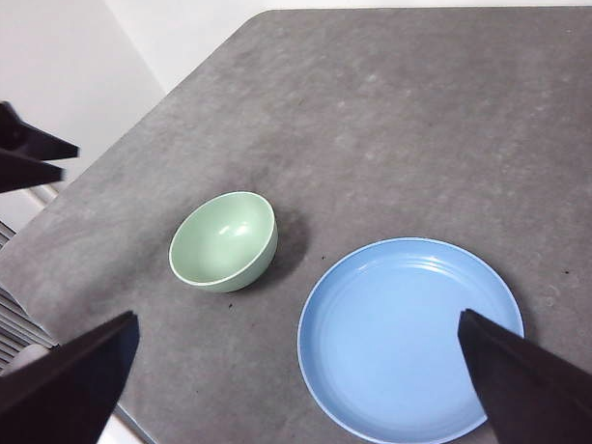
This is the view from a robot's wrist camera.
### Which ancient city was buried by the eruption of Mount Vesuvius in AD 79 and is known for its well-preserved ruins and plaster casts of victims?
Pompeii

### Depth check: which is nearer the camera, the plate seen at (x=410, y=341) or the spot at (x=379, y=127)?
the plate seen at (x=410, y=341)

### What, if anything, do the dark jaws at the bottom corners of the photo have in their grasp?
nothing

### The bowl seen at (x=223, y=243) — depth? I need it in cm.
57.5 cm

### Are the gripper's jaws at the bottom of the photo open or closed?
open

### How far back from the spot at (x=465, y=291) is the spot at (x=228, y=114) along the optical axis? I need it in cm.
35.4 cm

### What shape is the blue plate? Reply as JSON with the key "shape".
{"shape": "round"}

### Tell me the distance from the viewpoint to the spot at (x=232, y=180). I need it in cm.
65.4 cm

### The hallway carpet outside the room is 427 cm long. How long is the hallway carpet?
427 cm

